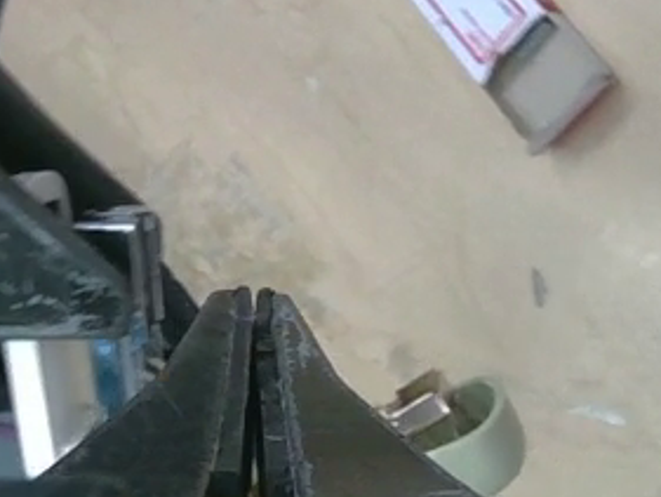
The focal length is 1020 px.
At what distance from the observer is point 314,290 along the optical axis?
48.2 centimetres

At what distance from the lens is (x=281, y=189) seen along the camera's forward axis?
0.493m

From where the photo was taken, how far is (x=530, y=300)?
399 mm

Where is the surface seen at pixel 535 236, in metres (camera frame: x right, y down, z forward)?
(0.077, -0.005, 0.395)

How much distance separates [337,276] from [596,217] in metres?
0.134

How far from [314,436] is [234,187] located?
432 mm

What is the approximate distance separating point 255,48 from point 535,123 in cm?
16.7

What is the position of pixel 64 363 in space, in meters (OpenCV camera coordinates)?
(-0.060, 0.026, 0.229)

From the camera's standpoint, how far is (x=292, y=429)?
0.306ft

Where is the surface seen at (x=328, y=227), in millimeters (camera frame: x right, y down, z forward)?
(-2, -10, 472)

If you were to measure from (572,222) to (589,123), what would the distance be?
0.037m

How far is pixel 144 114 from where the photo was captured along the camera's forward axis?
568mm

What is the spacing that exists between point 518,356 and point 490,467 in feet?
0.601

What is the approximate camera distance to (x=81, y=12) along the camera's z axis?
1.991 ft

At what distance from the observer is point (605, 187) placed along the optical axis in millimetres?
371

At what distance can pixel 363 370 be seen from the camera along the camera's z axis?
0.463 m

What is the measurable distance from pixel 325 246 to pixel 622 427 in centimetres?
15.9

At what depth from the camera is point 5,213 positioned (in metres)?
0.204
